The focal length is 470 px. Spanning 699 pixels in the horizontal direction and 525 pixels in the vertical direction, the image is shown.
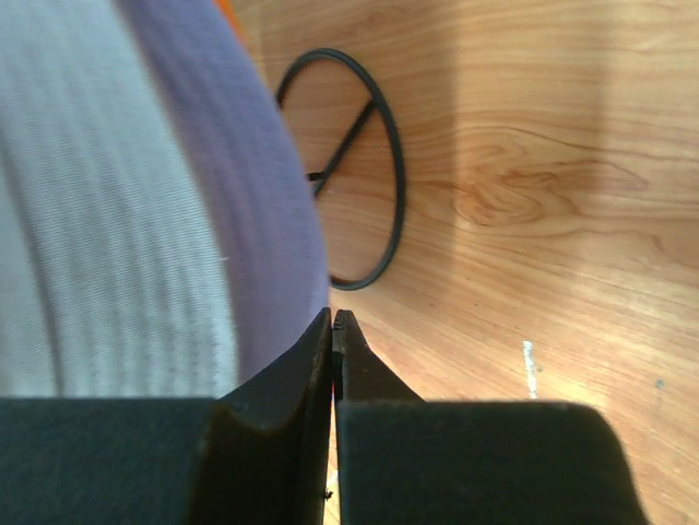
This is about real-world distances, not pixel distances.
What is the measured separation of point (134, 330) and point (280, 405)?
0.254 ft

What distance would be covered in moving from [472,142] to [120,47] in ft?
0.44

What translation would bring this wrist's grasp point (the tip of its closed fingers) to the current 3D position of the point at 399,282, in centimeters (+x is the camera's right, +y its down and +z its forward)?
(3.1, -0.8, 10.8)

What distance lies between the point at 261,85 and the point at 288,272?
0.06m

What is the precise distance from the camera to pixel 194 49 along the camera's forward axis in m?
0.13

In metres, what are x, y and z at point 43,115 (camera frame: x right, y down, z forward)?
(-0.079, -0.038, 0.121)

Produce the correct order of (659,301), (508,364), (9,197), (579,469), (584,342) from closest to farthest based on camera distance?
1. (579,469)
2. (9,197)
3. (659,301)
4. (584,342)
5. (508,364)

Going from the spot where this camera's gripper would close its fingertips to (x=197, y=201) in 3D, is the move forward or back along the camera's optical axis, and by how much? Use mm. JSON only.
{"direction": "back", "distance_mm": 22}

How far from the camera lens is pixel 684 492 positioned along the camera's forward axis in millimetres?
156

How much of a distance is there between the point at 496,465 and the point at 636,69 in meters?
0.15

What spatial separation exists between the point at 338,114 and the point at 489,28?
10.9cm

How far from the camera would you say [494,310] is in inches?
8.13

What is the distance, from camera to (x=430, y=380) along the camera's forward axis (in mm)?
254

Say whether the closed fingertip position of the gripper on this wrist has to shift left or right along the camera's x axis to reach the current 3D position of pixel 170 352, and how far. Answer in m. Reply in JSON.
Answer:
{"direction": "left", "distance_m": 0.048}

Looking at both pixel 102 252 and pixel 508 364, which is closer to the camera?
pixel 102 252

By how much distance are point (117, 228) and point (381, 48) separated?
158mm

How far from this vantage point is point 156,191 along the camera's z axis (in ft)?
0.42

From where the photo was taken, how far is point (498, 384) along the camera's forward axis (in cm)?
21.4

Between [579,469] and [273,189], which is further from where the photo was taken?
[273,189]

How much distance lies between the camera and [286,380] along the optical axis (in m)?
0.09

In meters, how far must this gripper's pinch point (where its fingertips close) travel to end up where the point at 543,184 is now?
0.09

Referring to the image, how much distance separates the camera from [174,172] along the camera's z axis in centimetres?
12.6

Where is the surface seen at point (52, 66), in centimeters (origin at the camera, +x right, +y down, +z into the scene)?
(-7.6, -5.0, 12.0)

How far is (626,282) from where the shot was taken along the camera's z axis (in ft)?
0.52

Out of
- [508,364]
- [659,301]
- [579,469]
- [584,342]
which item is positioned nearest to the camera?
[579,469]

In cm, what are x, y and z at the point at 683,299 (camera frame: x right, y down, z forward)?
(10.4, 1.1, 14.4)

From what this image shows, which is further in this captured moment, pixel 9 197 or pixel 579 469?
pixel 9 197
